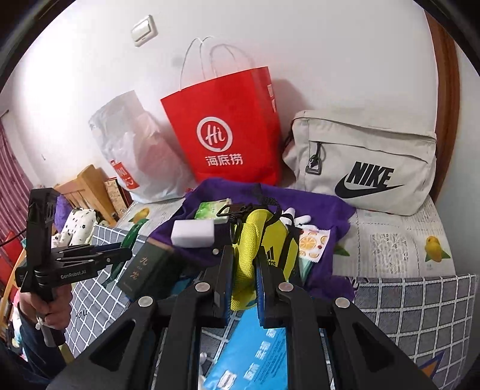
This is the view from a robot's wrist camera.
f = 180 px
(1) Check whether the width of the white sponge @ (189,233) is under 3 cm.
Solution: no
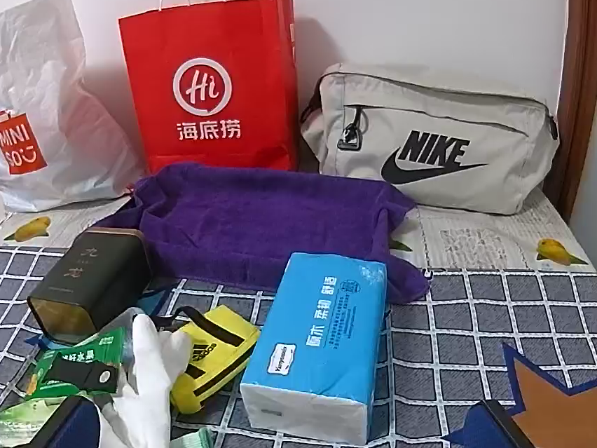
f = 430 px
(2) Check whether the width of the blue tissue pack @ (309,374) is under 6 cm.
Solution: no
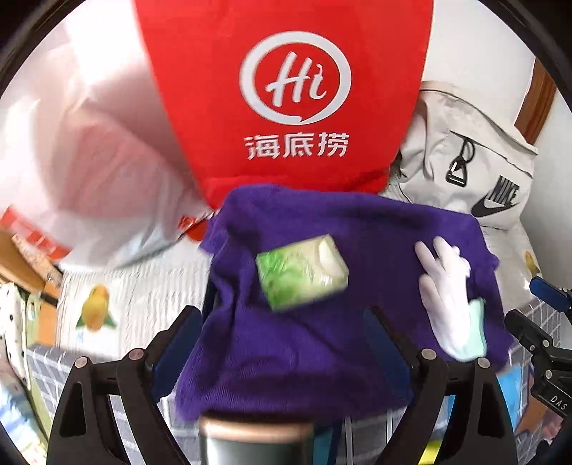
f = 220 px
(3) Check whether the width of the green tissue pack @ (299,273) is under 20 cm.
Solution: yes
